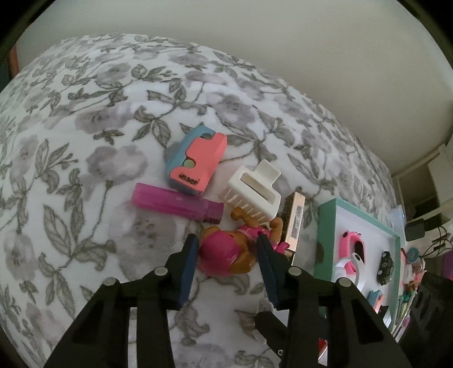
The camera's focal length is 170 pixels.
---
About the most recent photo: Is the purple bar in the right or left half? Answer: left
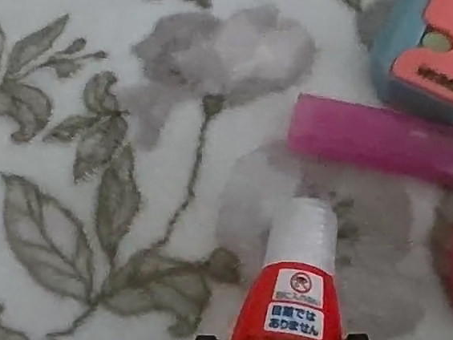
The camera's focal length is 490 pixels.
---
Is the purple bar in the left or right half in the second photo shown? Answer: right
